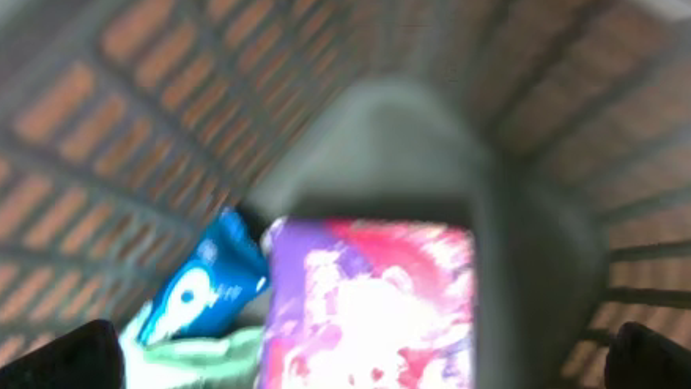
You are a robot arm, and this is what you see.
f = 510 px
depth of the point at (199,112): 8.7 inches
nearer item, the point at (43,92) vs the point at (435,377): The point at (43,92)
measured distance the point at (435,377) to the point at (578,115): 6.8 inches
